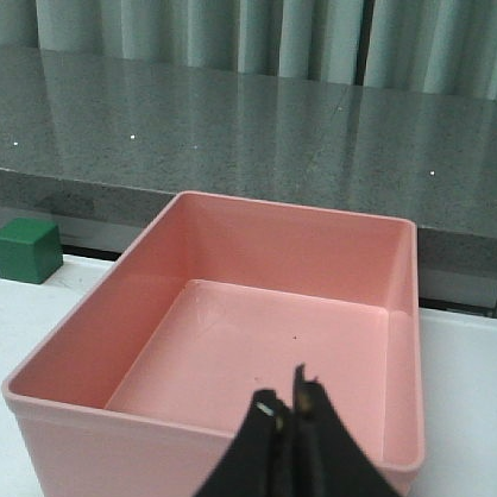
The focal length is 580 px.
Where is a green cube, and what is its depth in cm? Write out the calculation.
Position in the image: (27, 244)
Edges: (26, 219), (26, 282)
Span in pixels = 282 − 219 = 63 px
Actual span ≈ 6.7 cm
Distance = focal length × actual span / span in pixels = 580 × 6.7 / 63 = 61.7 cm
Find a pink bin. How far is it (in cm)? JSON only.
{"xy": [237, 290], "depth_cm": 61.5}
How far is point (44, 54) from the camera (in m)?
1.157
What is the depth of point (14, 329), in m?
0.544
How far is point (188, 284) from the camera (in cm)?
61.9
